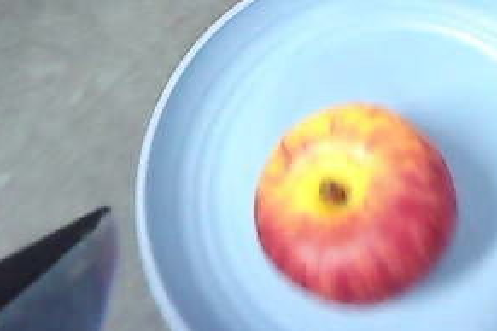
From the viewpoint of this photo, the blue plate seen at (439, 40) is 35.0 cm away.
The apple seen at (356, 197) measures 6.8 cm across.
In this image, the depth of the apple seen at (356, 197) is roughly 25.9 cm.
